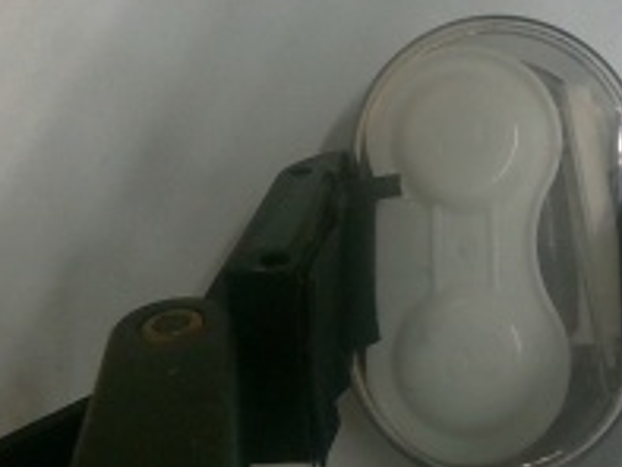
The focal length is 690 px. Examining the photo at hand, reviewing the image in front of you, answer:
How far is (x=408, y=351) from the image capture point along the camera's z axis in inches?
3.16

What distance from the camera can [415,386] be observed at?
0.079 m

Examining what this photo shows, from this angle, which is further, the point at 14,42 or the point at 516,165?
the point at 14,42

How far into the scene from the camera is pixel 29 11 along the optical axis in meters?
0.129

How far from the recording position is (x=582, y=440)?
0.265ft

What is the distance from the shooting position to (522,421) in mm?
78

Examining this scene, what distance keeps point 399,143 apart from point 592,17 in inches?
1.93

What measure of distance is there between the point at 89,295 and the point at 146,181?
21 millimetres

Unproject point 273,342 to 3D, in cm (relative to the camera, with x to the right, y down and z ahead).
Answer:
(-0.3, 1.1, 7.2)

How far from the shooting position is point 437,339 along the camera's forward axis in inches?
3.14

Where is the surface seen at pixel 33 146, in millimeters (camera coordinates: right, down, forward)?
(-47, -15, 127)

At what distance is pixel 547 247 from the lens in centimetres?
7.8

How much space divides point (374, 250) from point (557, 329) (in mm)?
23

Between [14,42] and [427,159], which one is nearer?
[427,159]

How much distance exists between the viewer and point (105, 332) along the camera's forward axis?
0.122 meters
